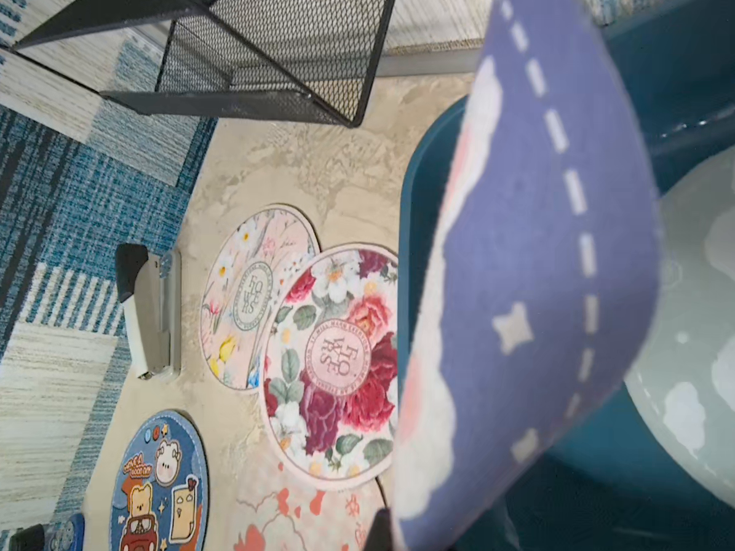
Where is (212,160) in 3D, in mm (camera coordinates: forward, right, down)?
(557, -192, -133)

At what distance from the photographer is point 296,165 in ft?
1.46

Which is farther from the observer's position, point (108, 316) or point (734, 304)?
point (108, 316)

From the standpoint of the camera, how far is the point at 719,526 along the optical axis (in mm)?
165

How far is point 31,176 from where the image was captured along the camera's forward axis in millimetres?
523

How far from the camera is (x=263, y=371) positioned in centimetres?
38.5

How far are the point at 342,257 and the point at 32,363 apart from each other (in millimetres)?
456

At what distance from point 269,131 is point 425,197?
311mm

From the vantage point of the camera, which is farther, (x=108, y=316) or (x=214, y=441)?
(x=108, y=316)

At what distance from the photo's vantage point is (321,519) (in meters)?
0.31

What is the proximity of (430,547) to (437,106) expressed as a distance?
1.092 ft

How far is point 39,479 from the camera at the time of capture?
1.926ft

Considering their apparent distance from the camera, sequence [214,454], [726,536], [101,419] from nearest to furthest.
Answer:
[726,536] → [214,454] → [101,419]

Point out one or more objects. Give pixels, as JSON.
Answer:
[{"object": "purple coaster", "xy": [542, 256]}]

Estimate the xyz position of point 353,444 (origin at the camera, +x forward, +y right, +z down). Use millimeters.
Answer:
(304, -9, 118)

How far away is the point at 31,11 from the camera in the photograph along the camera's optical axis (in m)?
0.50

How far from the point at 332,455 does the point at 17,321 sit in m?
0.46

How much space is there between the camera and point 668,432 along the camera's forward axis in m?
0.18
